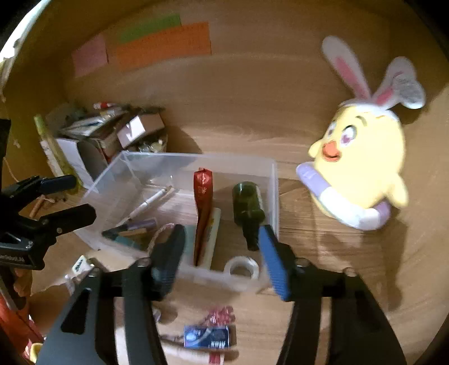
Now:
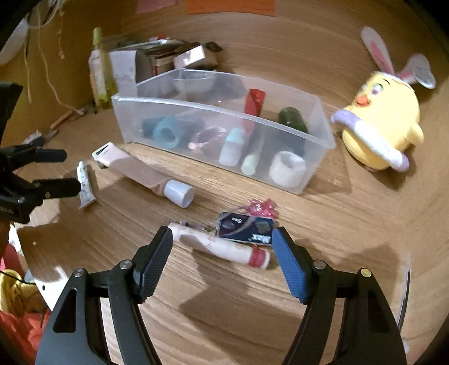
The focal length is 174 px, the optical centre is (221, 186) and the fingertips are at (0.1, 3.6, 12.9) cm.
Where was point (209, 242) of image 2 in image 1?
[178, 352]
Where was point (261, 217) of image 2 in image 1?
[216, 328]
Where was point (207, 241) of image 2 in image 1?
[176, 352]
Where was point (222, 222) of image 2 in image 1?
[186, 334]
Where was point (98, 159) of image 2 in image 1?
[77, 273]
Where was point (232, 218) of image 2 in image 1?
[193, 330]
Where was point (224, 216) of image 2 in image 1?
[187, 329]
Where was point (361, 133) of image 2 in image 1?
[327, 206]
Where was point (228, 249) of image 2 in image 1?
[192, 357]
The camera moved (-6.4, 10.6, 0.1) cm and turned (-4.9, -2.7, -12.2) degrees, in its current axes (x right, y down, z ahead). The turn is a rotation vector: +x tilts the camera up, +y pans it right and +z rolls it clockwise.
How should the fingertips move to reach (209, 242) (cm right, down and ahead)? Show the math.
In image 1: (178, 352)
Lens distortion: too large to triangulate
Depth by eye ≈ 12.7 cm
Right of the camera = (x − centre x) × depth / focal length = (209 − 221) × 12.7 / 174 = -0.9 cm
Down from the camera = (y − centre y) × depth / focal length = (242 − 186) × 12.7 / 174 = 4.1 cm
From the fingertips = (right, down, depth) − fingertips = (-0.9, 4.1, 12.7) − (0.1, 3.6, 12.9) = (-1.0, 0.5, -0.2) cm
Is that point where the fingertips would close? yes
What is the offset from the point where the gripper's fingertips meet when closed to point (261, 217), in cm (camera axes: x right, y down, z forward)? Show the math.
In image 1: (216, 328)
Lens distortion: too large to triangulate
Depth by eye ≈ 15.2 cm
Right of the camera = (x − centre x) × depth / focal length = (261 − 221) × 15.2 / 174 = 3.5 cm
Down from the camera = (y − centre y) × depth / focal length = (217 − 186) × 15.2 / 174 = 2.7 cm
From the fingertips = (right, down, depth) − fingertips = (3.5, 2.7, 15.2) − (0.1, 3.6, 12.9) = (3.4, -0.9, 2.3) cm
Is that point where the fingertips would close? no
